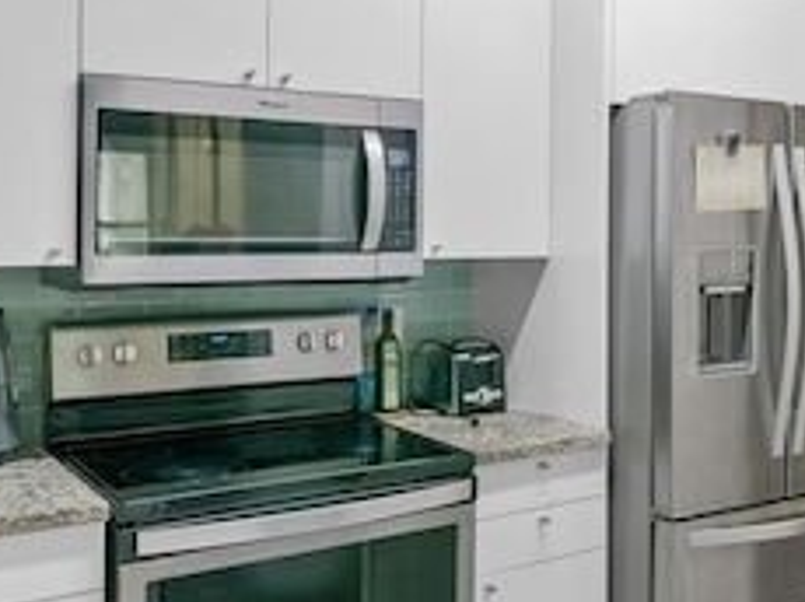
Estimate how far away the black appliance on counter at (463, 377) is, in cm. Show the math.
Opposite edges: (408, 379), (506, 379)
Real size: about 27.4 cm
Size in the image = 506 - 408 = 98 px
Focal length: about 1090 px
Distance = focal length * real size / size in the image = 1090 * 27.4 / 98 = 304.8 cm
